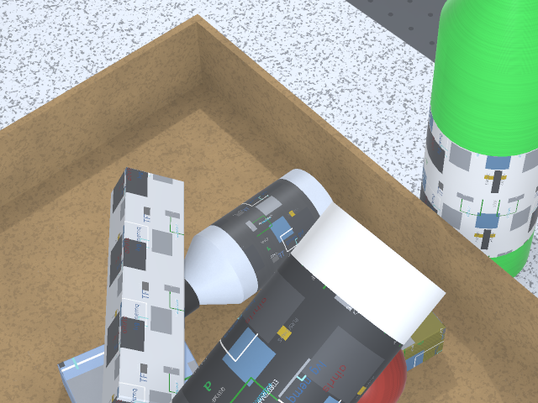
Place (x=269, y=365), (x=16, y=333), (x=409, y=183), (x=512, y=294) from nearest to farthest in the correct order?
(x=269, y=365) < (x=512, y=294) < (x=16, y=333) < (x=409, y=183)

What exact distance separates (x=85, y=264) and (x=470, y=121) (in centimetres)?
32.9

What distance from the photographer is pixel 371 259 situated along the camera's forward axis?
726mm

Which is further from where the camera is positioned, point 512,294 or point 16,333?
point 16,333

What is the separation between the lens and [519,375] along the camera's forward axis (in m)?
0.908

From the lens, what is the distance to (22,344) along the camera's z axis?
934 mm

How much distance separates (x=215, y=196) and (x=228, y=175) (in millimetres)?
24

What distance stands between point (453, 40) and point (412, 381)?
0.845 ft

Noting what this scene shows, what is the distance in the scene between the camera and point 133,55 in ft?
3.328

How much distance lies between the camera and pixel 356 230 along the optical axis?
2.403ft

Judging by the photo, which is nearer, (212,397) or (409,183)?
(212,397)

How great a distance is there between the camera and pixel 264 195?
0.943m

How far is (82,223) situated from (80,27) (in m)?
0.226

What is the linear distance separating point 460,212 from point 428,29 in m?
1.257

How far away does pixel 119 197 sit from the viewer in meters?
0.911

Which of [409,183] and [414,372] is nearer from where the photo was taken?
[414,372]

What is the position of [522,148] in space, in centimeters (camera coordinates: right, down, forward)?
(16.6, -3.5, 83.3)

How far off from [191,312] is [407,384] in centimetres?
16.3

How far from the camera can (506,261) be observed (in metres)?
0.937

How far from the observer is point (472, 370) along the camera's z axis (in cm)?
91.1

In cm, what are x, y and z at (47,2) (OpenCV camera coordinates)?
(-20.3, -18.3, 116.5)

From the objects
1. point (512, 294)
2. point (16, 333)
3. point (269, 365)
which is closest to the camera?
point (269, 365)

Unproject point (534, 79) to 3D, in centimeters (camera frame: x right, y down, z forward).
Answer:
(16.3, -7.5, 78.1)
